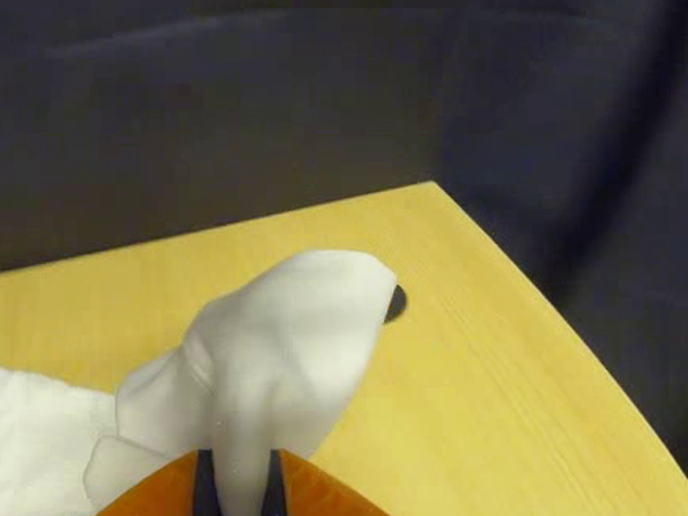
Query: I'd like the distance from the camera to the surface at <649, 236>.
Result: approximately 0.489 meters
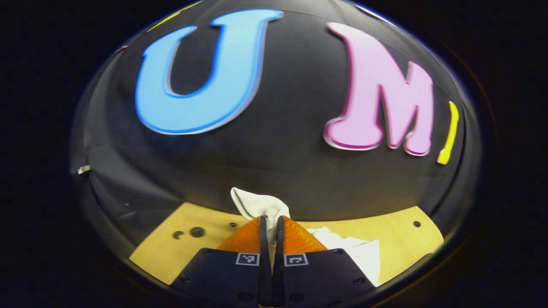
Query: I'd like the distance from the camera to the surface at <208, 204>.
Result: approximately 0.378 meters
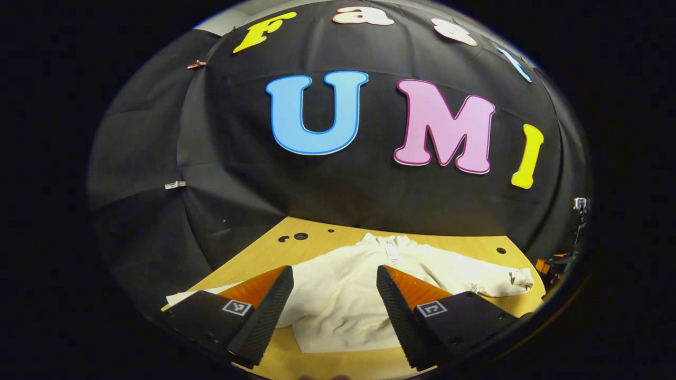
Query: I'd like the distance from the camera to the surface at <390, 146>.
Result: approximately 0.455 meters
